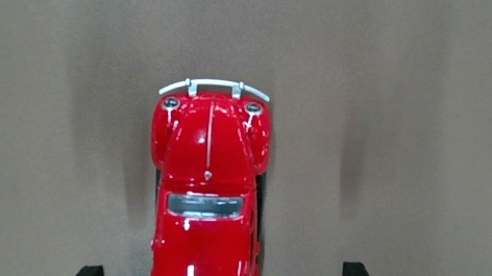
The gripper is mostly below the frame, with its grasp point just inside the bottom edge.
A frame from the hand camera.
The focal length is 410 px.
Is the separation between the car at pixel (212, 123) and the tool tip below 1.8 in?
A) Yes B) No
B) No
